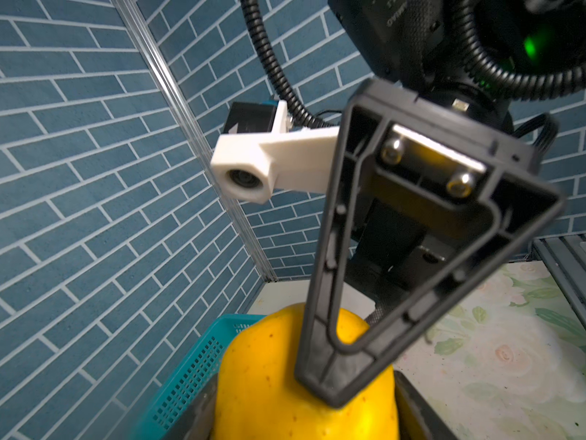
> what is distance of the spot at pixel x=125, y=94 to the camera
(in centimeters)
Somewhere near 59.8cm.
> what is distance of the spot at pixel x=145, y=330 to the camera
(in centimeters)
Somewhere near 52.9cm.
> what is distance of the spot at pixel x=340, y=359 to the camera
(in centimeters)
Somewhere near 6.2cm.
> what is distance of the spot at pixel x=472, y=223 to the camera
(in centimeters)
Somewhere near 6.9cm.
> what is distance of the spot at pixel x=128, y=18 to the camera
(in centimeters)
Somewhere near 62.4cm.
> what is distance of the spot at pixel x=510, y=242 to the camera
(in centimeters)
Somewhere near 6.1cm.
